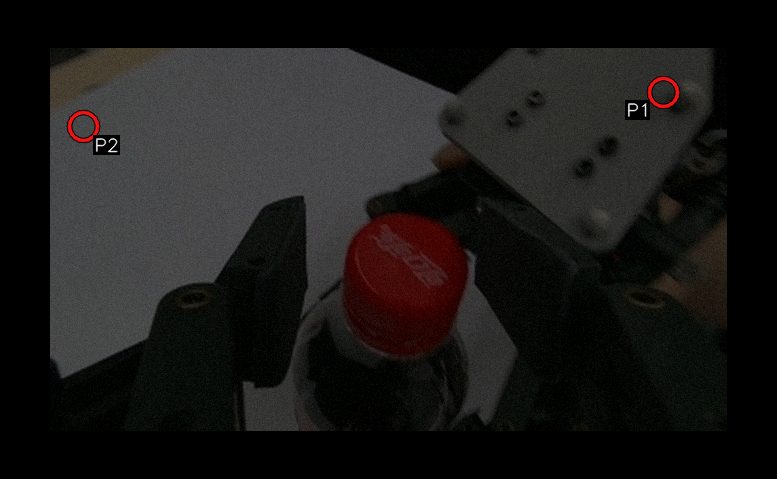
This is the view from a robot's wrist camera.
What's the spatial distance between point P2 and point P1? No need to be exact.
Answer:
Straight line: 471 mm.
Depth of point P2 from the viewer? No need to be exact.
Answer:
It's 387 mm away.
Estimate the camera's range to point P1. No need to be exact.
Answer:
Its depth is about 120 mm.
